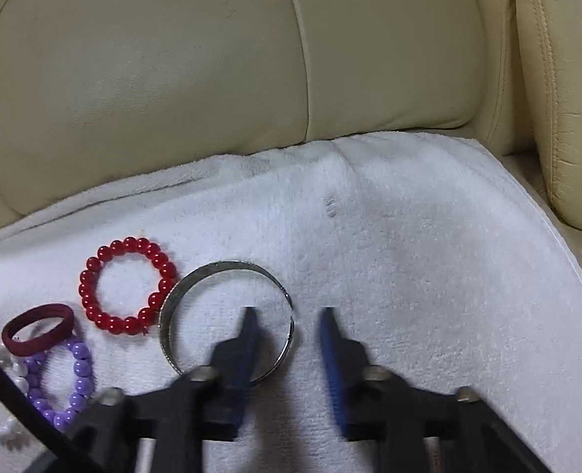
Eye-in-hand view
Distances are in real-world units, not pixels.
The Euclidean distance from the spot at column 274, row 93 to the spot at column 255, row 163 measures 1.8 inches.
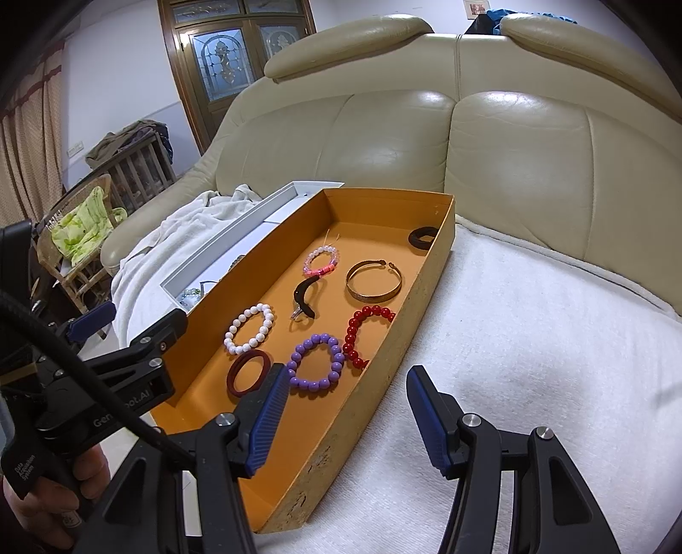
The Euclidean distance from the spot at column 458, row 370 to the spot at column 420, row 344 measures 1.7 inches.
